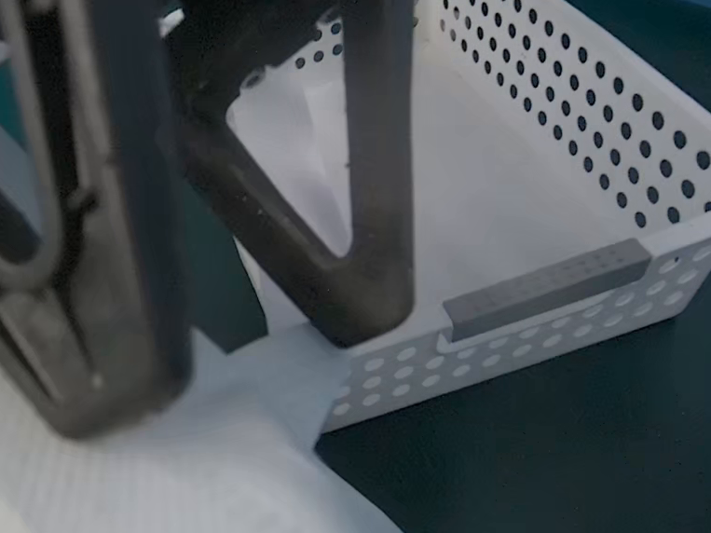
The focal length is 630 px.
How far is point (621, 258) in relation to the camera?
29.5 centimetres

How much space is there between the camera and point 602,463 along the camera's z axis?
0.33 m

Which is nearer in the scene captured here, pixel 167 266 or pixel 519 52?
pixel 167 266

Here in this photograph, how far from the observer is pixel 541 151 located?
45.5 cm

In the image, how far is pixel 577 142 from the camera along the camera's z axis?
16.85 inches

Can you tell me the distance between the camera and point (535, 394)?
13.82 inches

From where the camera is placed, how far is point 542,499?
0.32 meters

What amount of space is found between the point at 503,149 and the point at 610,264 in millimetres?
185

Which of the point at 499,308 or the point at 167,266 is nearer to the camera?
the point at 167,266

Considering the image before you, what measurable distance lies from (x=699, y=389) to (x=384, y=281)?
0.29 m

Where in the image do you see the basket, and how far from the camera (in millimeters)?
[628, 205], 397 millimeters

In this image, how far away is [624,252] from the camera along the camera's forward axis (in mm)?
297

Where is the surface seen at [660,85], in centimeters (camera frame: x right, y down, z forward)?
(13.6, -7.8, 36.7)

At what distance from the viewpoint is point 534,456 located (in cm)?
32.9

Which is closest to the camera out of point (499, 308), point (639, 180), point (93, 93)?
point (93, 93)

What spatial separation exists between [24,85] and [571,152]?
413 millimetres

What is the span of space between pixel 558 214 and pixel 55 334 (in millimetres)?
391

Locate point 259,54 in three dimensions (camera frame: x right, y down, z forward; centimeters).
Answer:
(-2.2, -4.3, 14.3)
